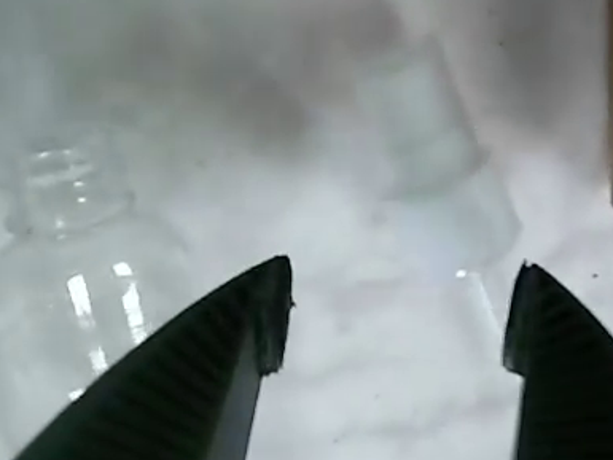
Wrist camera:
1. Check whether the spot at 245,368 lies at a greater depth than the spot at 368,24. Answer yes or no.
no
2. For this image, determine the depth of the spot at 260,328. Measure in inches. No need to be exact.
5 inches
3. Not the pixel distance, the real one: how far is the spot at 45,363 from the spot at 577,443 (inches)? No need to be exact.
5 inches
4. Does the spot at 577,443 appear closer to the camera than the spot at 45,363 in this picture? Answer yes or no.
yes
